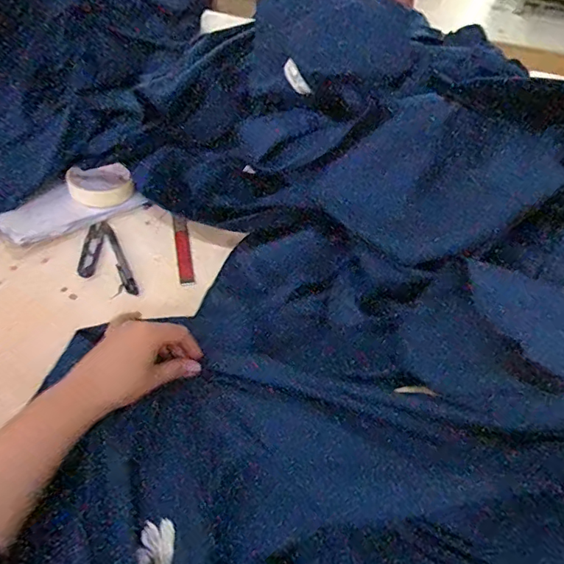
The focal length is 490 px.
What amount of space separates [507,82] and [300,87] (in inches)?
9.56

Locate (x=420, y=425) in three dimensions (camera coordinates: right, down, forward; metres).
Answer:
(0.124, 0.129, 0.443)

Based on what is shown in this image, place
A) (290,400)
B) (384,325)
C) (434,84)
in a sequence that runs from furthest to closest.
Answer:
(434,84) > (384,325) > (290,400)

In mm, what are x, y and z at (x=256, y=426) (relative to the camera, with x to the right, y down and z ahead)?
(-23, 130, 444)

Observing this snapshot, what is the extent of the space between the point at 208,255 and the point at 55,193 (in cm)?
22.3

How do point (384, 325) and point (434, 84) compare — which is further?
point (434, 84)

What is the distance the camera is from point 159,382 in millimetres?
455

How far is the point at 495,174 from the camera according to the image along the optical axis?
54.0 cm

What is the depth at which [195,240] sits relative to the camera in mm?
647

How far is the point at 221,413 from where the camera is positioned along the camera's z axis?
1.461ft

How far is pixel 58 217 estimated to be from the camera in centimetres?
63.2

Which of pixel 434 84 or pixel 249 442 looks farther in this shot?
pixel 434 84

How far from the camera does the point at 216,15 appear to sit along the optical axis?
1152mm

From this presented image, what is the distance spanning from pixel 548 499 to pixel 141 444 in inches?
13.11

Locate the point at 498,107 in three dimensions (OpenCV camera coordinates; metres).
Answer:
(0.247, -0.198, 0.563)

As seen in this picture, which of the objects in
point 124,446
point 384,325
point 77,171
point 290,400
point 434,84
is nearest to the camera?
point 124,446

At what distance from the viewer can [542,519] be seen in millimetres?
385

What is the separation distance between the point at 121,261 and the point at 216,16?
0.813 meters

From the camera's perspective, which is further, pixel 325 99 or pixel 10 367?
pixel 325 99

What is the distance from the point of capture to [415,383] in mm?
471

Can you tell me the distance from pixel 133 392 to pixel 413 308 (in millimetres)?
287

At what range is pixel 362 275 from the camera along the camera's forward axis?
0.549 meters

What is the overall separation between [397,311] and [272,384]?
0.506 feet
